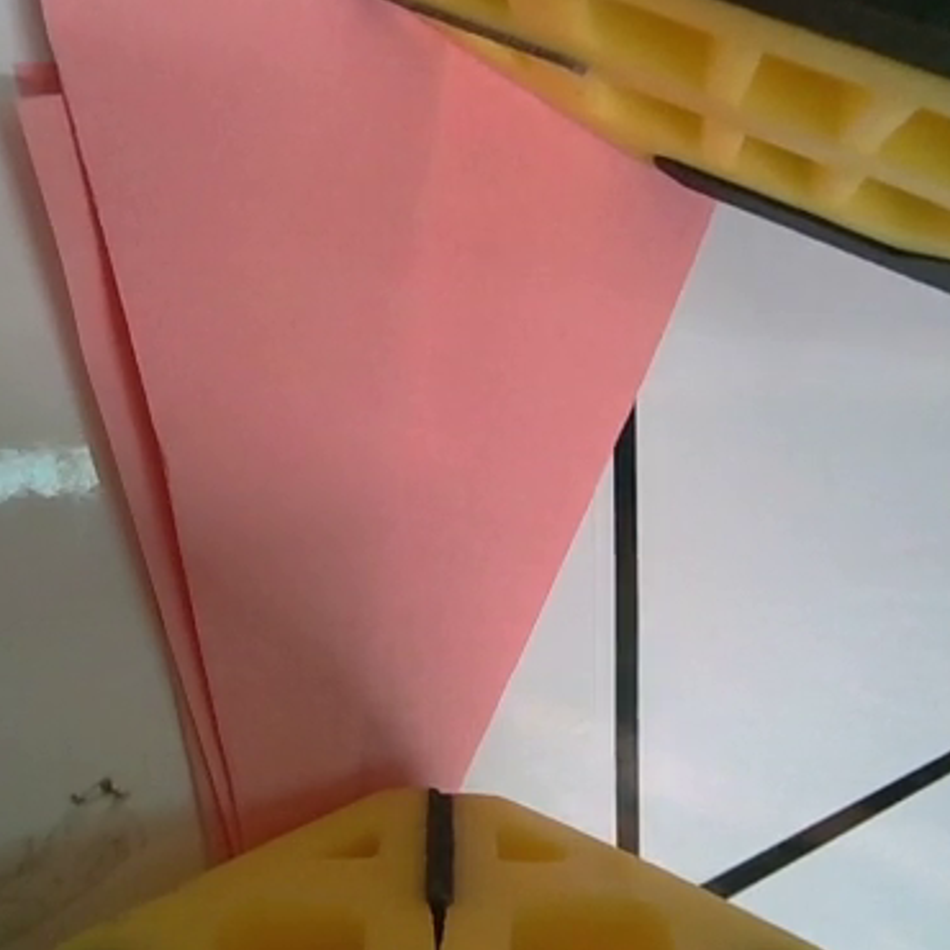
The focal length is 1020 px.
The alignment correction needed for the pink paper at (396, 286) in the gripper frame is 0.2 inches left and 1.8 inches up.
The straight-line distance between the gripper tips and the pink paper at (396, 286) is 2.0 inches.
